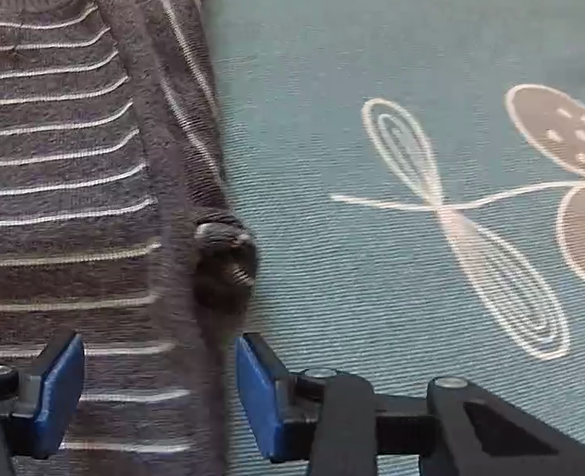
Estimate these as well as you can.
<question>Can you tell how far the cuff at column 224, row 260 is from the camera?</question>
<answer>It's 18.6 cm away.</answer>
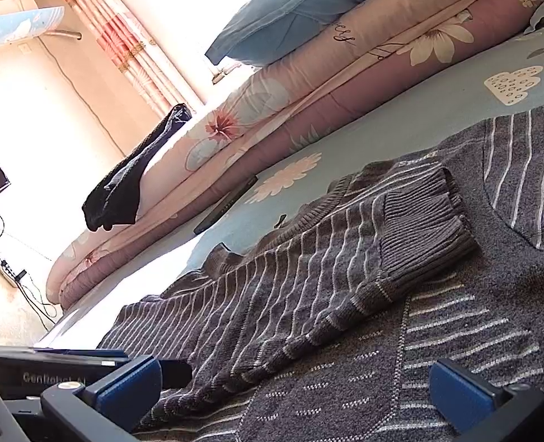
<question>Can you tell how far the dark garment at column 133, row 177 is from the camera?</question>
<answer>It's 103.1 cm away.</answer>
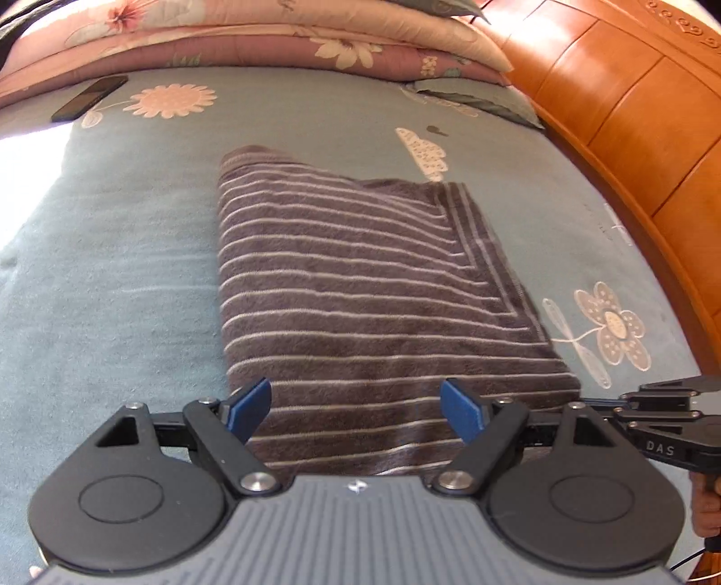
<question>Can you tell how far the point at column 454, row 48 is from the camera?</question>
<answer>It's 60.8 cm away.</answer>
